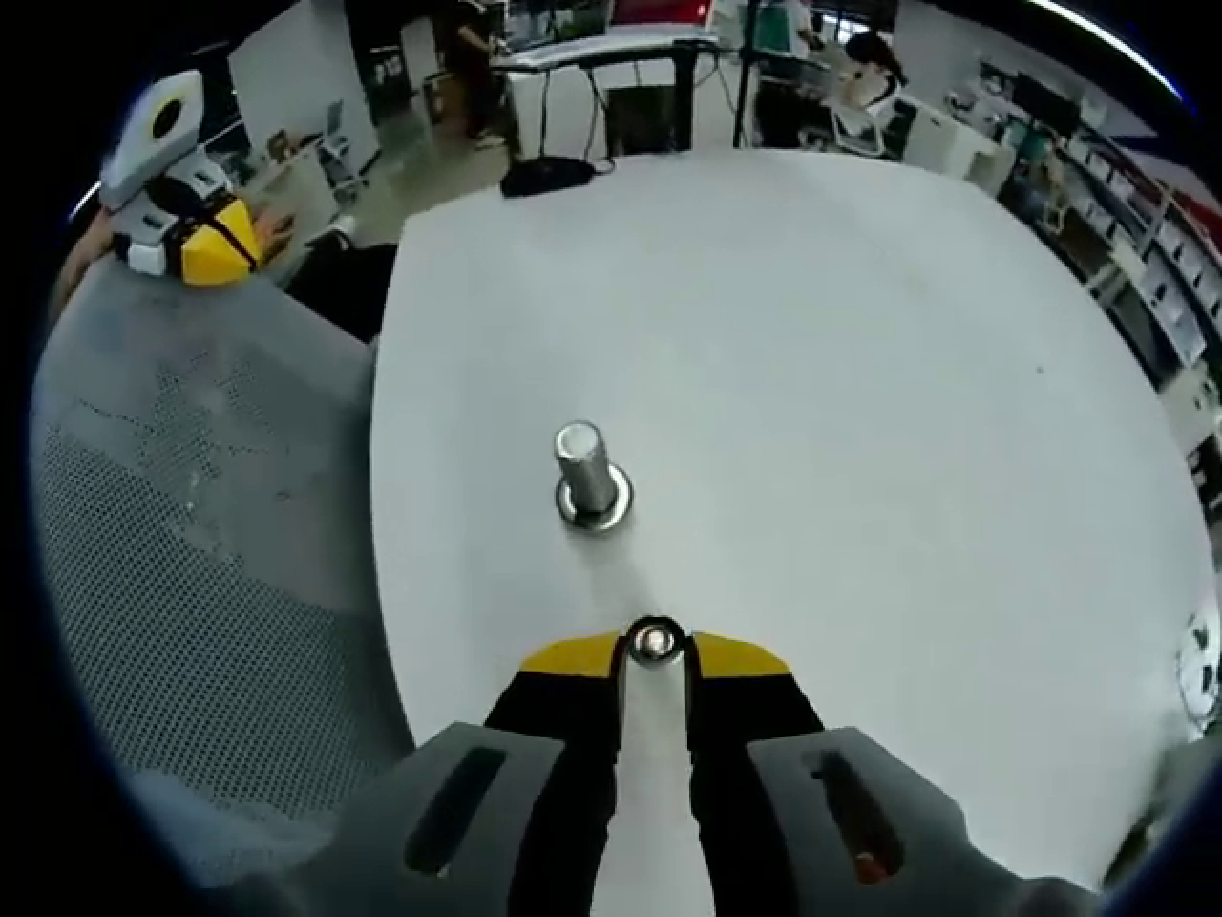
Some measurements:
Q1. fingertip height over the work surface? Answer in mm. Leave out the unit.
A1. 57

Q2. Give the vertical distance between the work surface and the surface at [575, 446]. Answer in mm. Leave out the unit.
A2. 68

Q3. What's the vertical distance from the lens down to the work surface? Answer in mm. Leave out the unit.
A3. 196

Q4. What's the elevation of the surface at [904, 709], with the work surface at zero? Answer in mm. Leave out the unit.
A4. 0

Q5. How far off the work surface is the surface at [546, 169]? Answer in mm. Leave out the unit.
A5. 25

